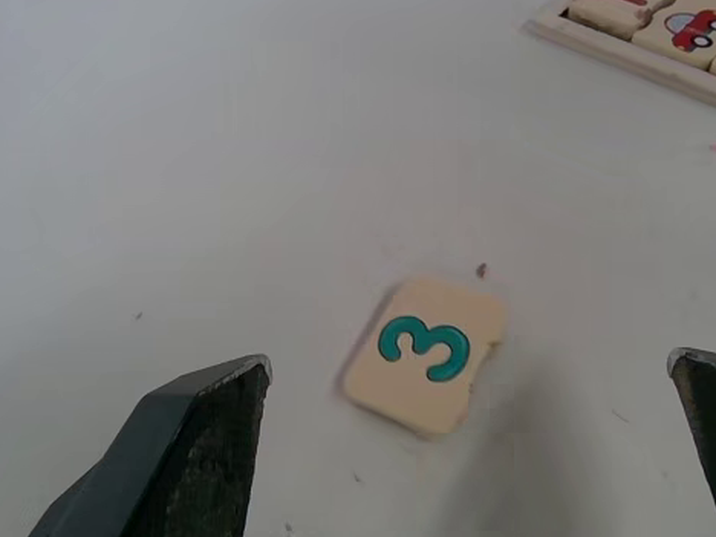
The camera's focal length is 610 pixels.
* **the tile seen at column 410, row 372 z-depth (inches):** 5
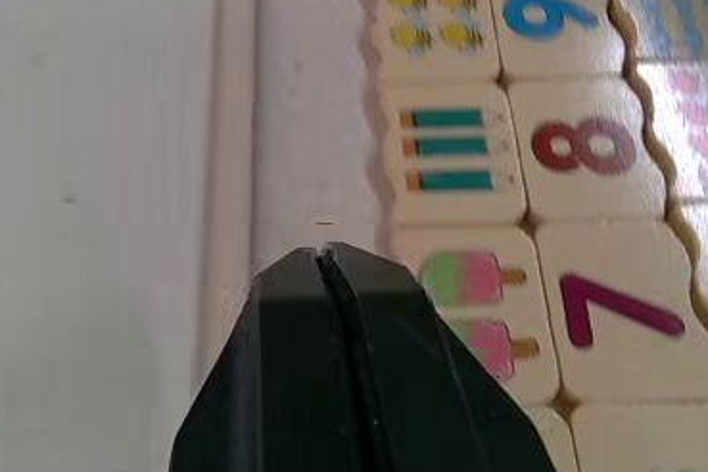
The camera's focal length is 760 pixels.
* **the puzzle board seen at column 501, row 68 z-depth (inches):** 7
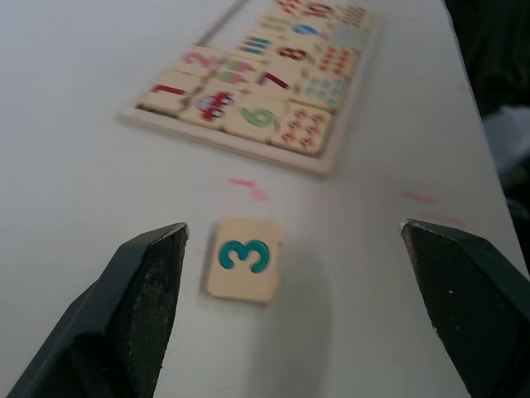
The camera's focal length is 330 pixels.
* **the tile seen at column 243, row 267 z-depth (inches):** 5
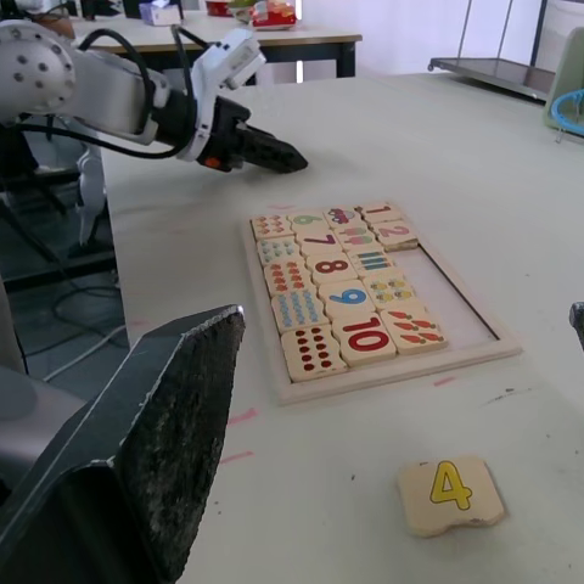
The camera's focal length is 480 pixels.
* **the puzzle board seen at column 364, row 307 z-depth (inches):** 11
